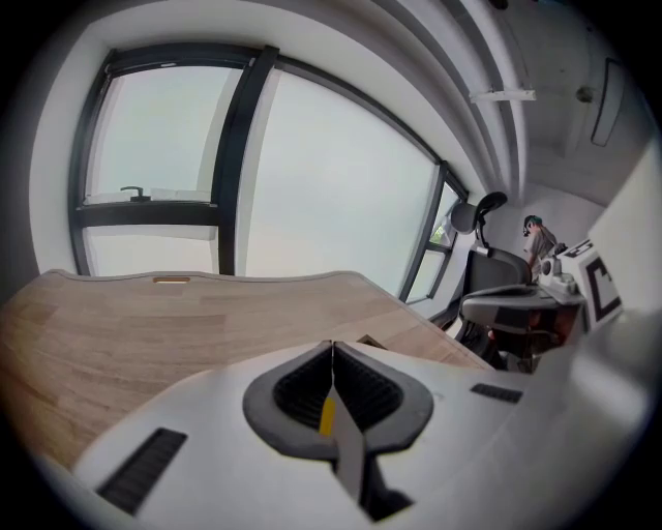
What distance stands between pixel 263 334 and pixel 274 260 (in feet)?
2.28

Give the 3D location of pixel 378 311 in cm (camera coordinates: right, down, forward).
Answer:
(13.5, 13.5, 42.7)

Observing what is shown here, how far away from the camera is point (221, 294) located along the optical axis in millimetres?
348

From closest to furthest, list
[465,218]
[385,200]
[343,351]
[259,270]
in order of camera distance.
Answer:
[343,351]
[465,218]
[259,270]
[385,200]

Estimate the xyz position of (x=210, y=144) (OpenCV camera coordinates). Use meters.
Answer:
(-0.564, -0.563, 0.513)

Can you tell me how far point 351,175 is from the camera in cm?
92.4

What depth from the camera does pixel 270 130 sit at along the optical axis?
0.63 m

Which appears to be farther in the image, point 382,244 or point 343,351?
point 382,244

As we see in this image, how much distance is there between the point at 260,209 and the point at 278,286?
52.5 centimetres

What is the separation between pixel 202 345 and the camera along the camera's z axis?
0.670ft

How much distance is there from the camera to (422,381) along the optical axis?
0.05 metres

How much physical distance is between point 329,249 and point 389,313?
27.79 inches

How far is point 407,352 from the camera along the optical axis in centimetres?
28.9

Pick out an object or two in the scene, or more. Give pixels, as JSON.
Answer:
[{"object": "screwdriver", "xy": [326, 413]}]

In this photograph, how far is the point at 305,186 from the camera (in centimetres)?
82.9

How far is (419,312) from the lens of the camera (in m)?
1.80

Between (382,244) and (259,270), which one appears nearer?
(259,270)

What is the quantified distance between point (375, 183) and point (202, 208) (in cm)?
107.1
